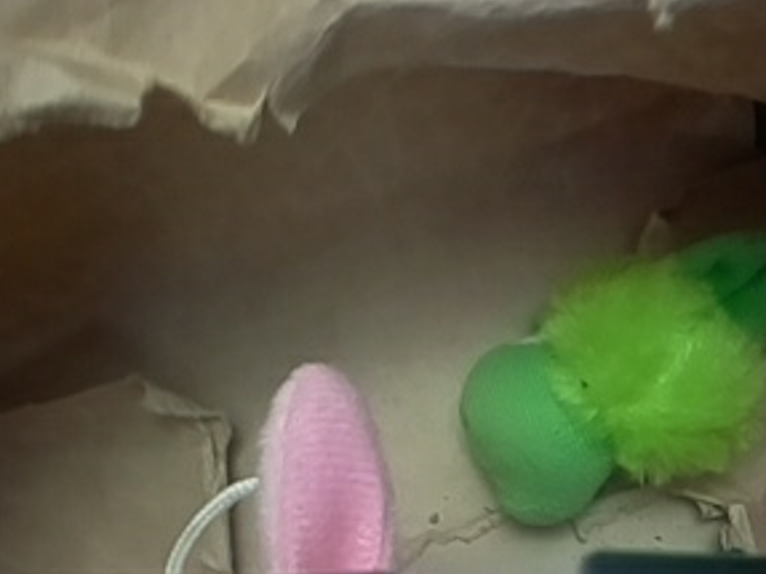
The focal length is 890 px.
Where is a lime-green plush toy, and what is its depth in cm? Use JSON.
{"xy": [641, 377], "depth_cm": 16.4}
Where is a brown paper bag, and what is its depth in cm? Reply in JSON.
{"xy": [201, 158], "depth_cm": 18.0}
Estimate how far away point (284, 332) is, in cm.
21.4
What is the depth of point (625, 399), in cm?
16.6
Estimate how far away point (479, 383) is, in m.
0.182
